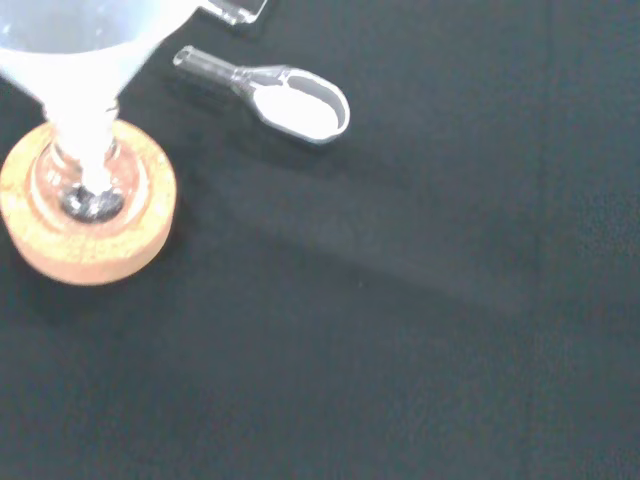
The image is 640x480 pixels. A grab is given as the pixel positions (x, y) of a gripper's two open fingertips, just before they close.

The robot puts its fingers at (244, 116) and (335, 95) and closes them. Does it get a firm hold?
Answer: No

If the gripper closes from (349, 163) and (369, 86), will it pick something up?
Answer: No

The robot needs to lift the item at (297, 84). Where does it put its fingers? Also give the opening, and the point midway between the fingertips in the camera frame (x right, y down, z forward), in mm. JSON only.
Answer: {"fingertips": [[276, 146], [305, 68]], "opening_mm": 62, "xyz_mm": [-19, -82, 372]}

